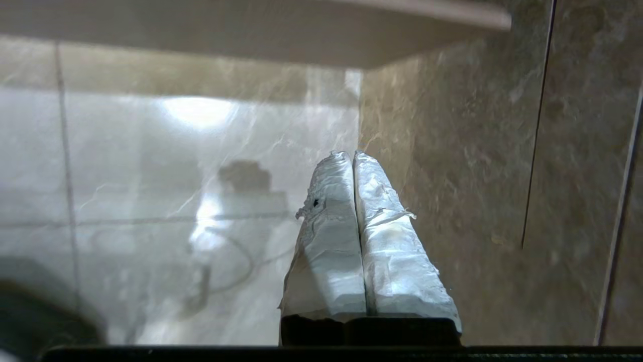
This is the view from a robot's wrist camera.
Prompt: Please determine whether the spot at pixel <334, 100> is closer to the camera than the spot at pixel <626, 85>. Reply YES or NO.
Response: NO

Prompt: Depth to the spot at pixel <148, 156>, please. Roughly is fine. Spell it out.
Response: sixty-two centimetres

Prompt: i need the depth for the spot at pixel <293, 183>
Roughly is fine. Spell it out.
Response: seventy-one centimetres

